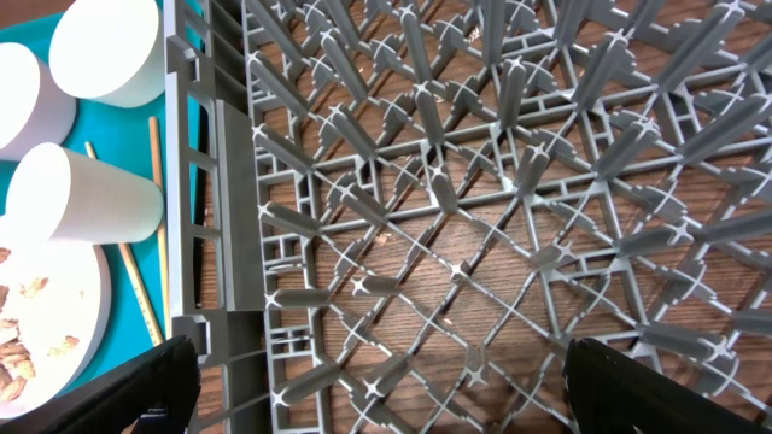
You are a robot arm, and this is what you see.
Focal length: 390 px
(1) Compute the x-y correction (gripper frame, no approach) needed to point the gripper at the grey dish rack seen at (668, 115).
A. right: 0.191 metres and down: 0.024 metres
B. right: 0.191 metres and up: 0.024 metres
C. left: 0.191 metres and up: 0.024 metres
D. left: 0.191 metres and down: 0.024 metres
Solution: B
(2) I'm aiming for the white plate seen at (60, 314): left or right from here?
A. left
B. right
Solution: A
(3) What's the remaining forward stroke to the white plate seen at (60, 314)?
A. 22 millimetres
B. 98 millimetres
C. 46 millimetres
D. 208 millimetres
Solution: D
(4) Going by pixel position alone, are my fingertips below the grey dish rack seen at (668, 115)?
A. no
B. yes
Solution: B
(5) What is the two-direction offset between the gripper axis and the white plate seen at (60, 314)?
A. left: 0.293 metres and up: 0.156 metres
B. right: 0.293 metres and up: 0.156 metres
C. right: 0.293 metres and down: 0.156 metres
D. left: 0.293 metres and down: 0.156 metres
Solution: D
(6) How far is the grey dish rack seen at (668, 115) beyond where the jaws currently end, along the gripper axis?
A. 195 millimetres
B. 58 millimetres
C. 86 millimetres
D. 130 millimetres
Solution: A
